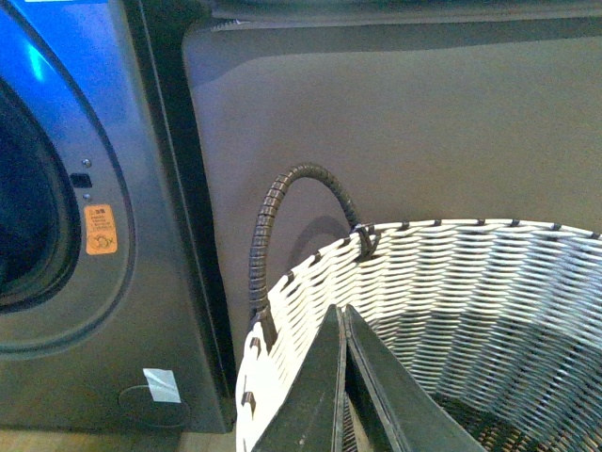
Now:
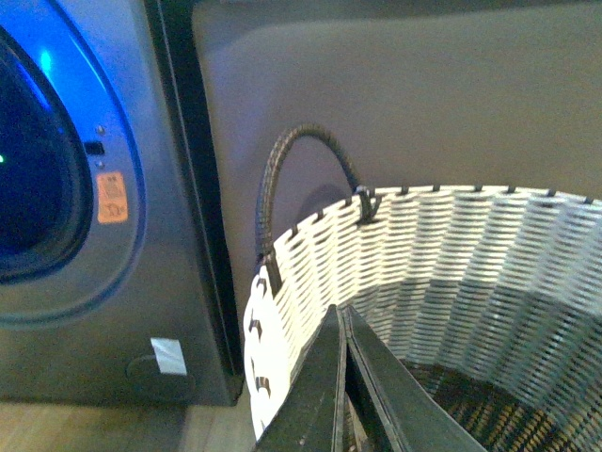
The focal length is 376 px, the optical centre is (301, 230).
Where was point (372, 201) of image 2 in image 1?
[372, 237]
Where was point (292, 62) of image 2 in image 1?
[286, 94]
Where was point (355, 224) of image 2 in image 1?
[353, 261]
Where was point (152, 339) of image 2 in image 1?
[145, 369]
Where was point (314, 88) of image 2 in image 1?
[309, 120]
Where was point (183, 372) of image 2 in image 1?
[177, 401]
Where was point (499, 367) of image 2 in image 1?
[501, 399]
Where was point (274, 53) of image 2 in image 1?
[267, 84]
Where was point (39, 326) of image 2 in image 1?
[27, 357]
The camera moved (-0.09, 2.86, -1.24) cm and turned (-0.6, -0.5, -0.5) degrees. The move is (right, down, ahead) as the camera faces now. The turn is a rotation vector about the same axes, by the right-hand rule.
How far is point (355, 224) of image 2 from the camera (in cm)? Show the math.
In image 1: (353, 261)
Lens distortion: small
Without the rotation = (353, 261) rotated by (0.6, 0.5, 0.5) degrees = (356, 258)
Parallax in y = 258 - 224 = 34 px
Pixels from centre = 258 - 230 = 28 px
Depth = (focal length * move down - pixels from centre * move ahead) / parallax = (376 * 2.86 - 28 * (-1.24)) / 34 = (1075.36 - (-34.72)) / 34 = 1110.08 / 34 = 32.6 cm
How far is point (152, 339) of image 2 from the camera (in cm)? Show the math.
In image 1: (145, 369)
Lens distortion: small
Without the rotation = (145, 369) rotated by (0.6, 0.5, 0.5) degrees = (148, 363)
Parallax in y = 363 - 339 = 24 px
Pixels from centre = 363 - 230 = 133 px
Depth = (focal length * move down - pixels from centre * move ahead) / parallax = (376 * 2.86 - 133 * (-1.24)) / 24 = (1075.36 - (-164.92)) / 24 = 1240.28 / 24 = 51.7 cm
